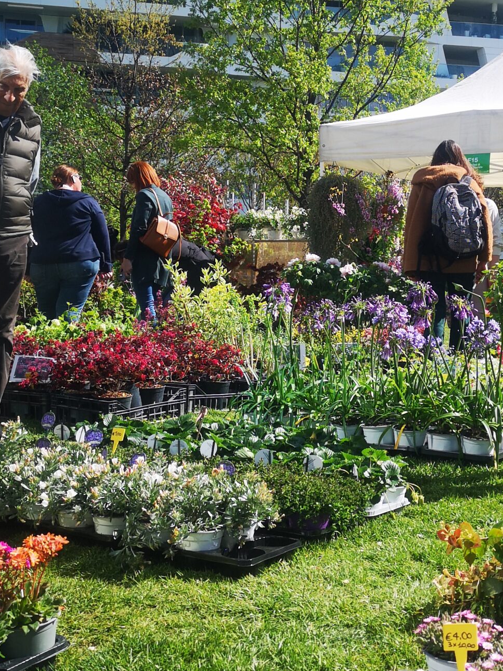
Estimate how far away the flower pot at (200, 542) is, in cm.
367.0
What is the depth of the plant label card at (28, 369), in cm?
635.9
